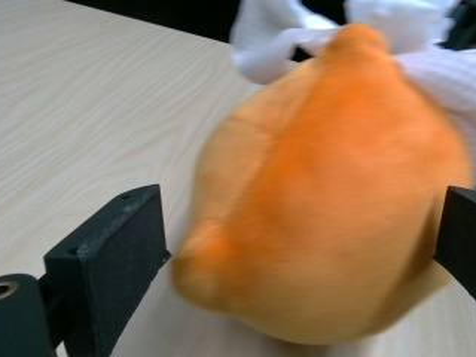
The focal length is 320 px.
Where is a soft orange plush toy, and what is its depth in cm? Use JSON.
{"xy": [333, 158], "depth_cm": 9.8}
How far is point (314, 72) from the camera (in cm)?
9.8
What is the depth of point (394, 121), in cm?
10.4
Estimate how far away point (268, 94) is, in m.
0.097
